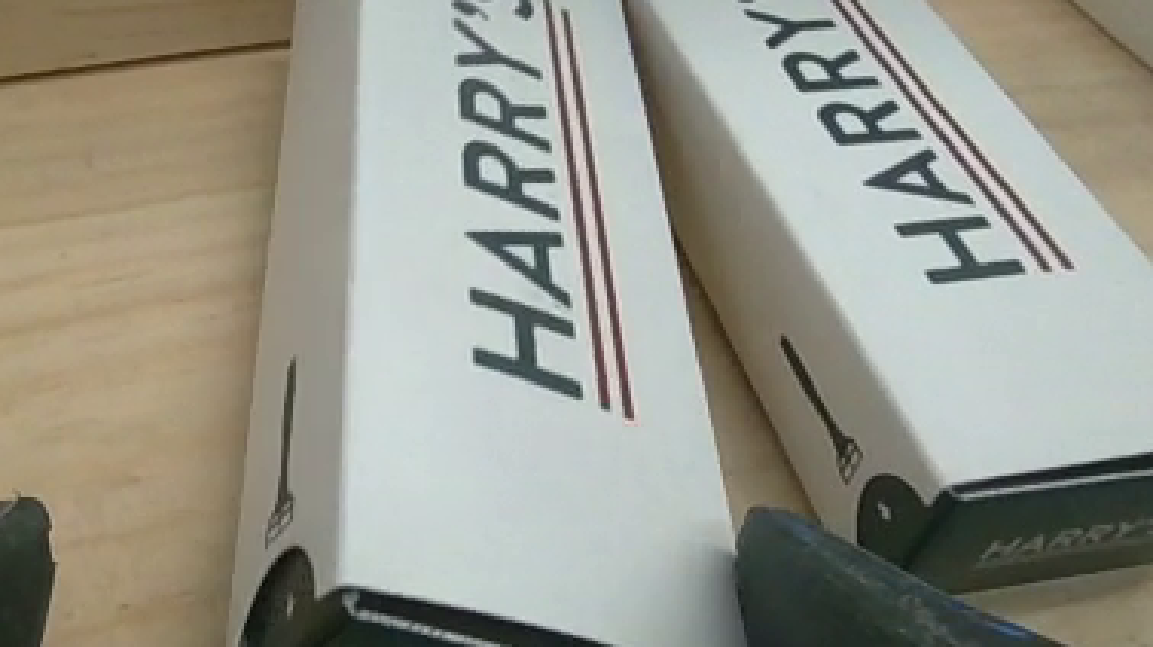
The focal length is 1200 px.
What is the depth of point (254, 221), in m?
0.232
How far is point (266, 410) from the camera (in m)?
0.165
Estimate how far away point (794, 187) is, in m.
0.194
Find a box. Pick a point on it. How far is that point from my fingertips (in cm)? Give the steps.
Where the fingertips would meet: at (391, 534), depth ≈ 14.9 cm
Box: at (998, 407), depth ≈ 16.5 cm
Ahead = object depth - fingertip depth = 16.5 - 14.9 = 1.6 cm
Right of the fingertips ≈ 8.4 cm
Down from the fingertips ≈ -1.6 cm
Distance = sqrt(ahead^2 + right^2 + down^2) = sqrt(1.6^2 + 8.4^2 + (-1.6)^2) = 8.7 cm
